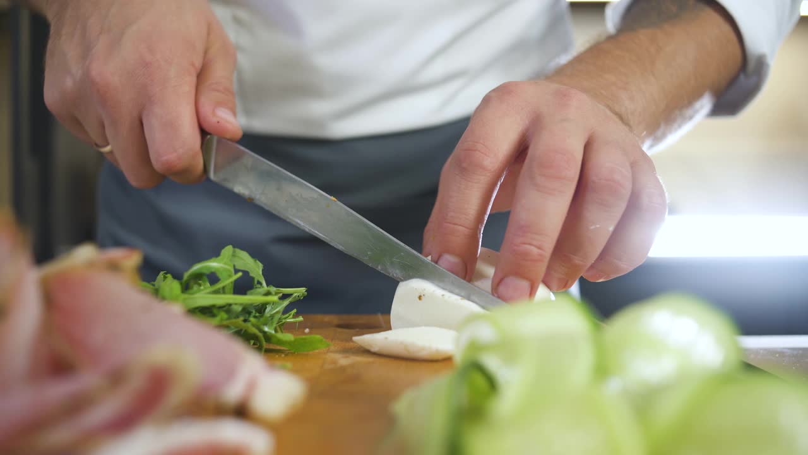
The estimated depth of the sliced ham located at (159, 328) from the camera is 32.2 centimetres.
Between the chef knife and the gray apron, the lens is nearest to the chef knife.
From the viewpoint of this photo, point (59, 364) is 32.0 centimetres away.
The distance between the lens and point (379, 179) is 66.5 centimetres.
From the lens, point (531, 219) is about 48.3 centimetres away.
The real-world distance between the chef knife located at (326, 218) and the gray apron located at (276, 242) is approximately 14.6 centimetres.
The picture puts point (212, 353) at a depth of 32.2 centimetres.
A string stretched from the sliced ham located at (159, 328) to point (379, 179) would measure 35.5 centimetres.
